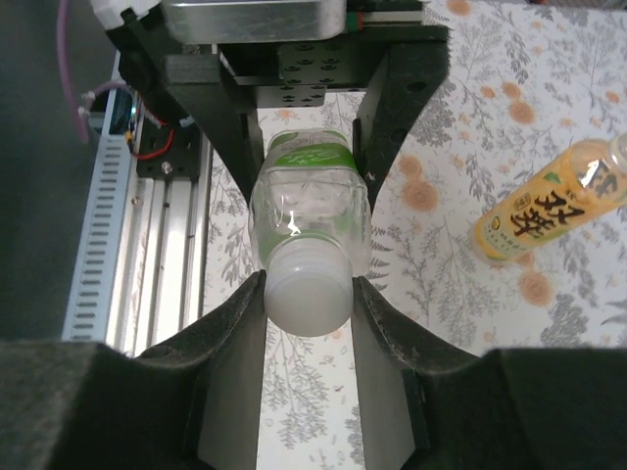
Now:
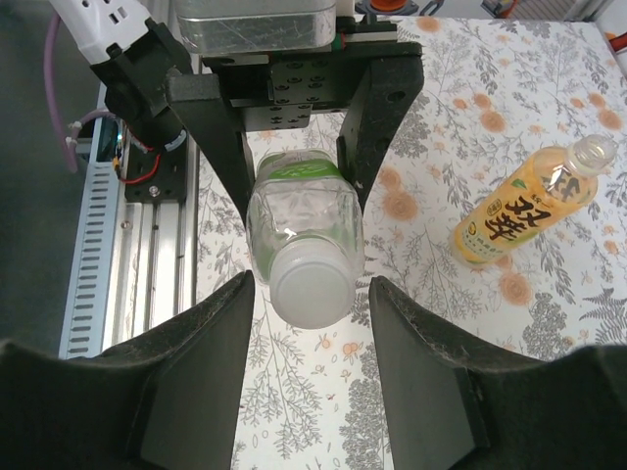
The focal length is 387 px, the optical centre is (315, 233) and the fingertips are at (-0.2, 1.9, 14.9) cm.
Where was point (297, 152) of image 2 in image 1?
[310, 132]
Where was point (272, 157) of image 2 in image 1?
[285, 136]
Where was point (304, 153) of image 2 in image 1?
[317, 134]
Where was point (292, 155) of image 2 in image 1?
[304, 136]
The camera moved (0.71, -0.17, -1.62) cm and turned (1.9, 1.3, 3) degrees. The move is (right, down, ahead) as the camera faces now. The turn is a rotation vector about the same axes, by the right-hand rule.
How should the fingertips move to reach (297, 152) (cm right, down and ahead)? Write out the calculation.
In image 1: (310, 132)
Lens distortion: small
Without the rotation = (310, 132) rotated by (-1.9, -1.3, -3) degrees = (296, 146)
Shift in y = 146 - 152 = -6 px, too small to triangulate
Depth by eye ≈ 23.6 cm
Right of the camera = (x - centre x) * depth / focal length = (297 - 315) * 23.6 / 387 = -1.1 cm
Down from the camera = (y - centre y) * depth / focal length = (152 - 233) * 23.6 / 387 = -4.9 cm
From the fingertips = (right, down, depth) - fingertips = (-1.1, -4.9, 23.6) - (-0.2, 1.9, 14.9) = (-0.9, -6.8, 8.7) cm
Between the fingers? no
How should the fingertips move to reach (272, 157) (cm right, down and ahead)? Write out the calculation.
In image 1: (285, 136)
Lens distortion: small
Without the rotation = (285, 136) rotated by (-1.9, -1.3, -3) degrees = (272, 151)
Shift in y = 151 - 157 = -6 px, too small to triangulate
Depth by eye ≈ 23.9 cm
Right of the camera = (x - centre x) * depth / focal length = (272 - 315) * 23.9 / 387 = -2.7 cm
Down from the camera = (y - centre y) * depth / focal length = (157 - 233) * 23.9 / 387 = -4.7 cm
From the fingertips = (right, down, depth) - fingertips = (-2.7, -4.7, 23.9) - (-0.2, 1.9, 14.9) = (-2.5, -6.6, 9.0) cm
Between the fingers? no
